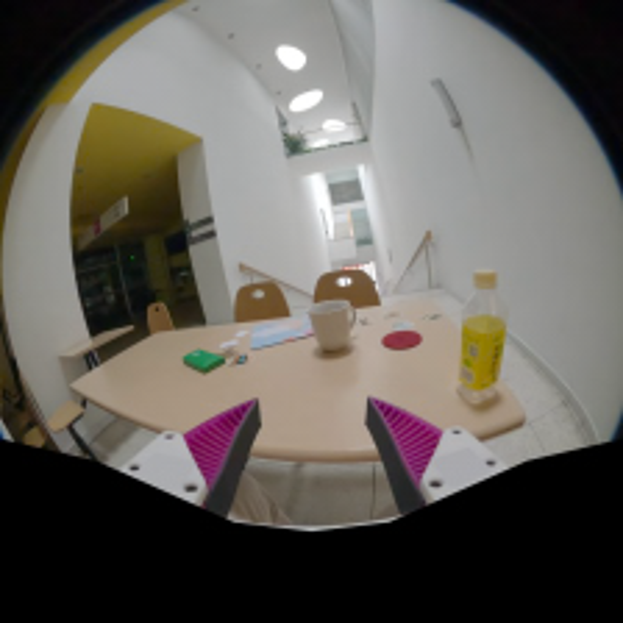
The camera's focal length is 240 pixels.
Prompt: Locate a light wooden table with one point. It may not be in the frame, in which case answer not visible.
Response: (293, 399)

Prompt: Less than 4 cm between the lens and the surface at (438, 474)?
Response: nope

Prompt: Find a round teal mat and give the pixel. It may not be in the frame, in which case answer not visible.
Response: not visible

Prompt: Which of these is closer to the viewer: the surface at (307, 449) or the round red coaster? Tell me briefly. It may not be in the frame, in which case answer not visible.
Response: The surface at (307, 449), by the look of it.

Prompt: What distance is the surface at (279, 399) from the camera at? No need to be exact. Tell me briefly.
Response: 37 cm from the camera.

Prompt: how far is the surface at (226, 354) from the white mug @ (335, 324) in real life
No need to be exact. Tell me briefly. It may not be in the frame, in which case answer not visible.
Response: Best guess: 31 cm.

